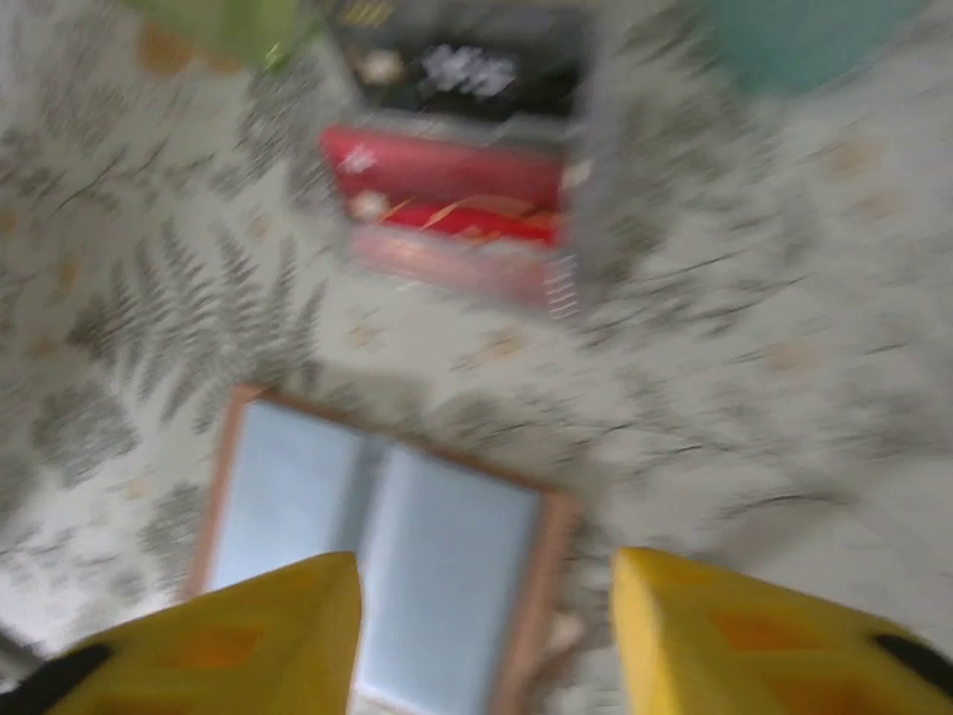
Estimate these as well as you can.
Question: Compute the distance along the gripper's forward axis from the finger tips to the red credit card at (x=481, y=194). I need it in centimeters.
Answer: 12.2 centimeters

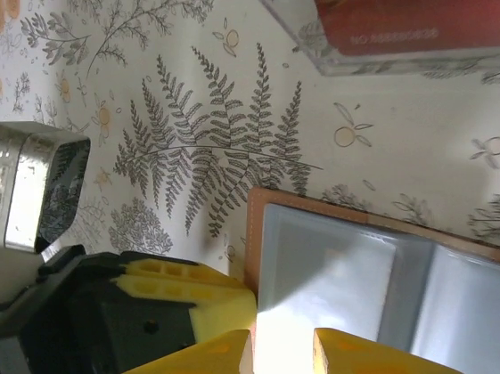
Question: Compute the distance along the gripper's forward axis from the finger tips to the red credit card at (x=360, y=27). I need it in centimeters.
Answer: 7.0 centimeters

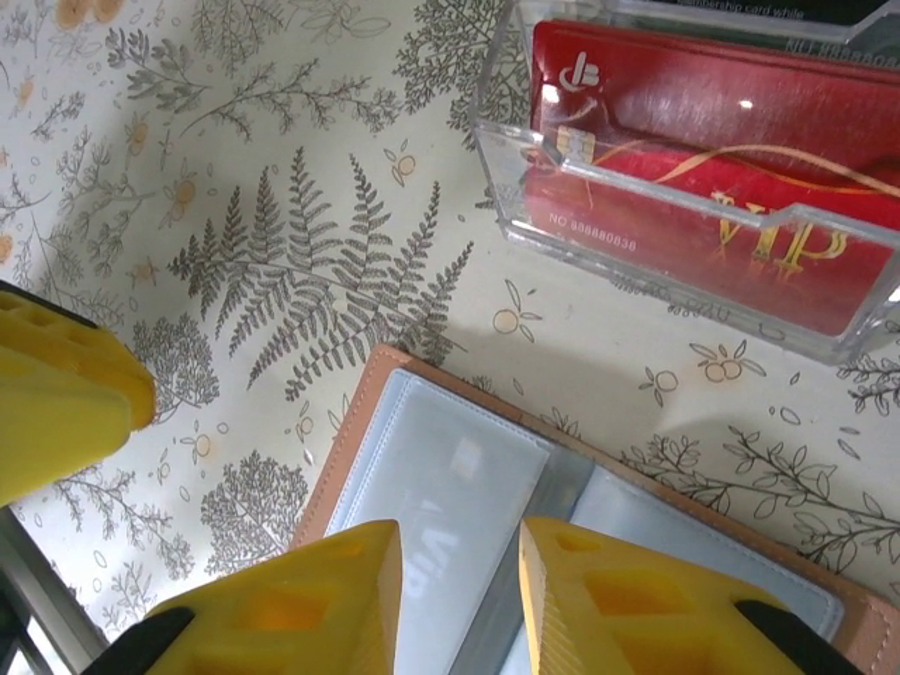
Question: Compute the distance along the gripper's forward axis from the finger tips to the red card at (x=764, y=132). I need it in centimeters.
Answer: 5.2 centimeters

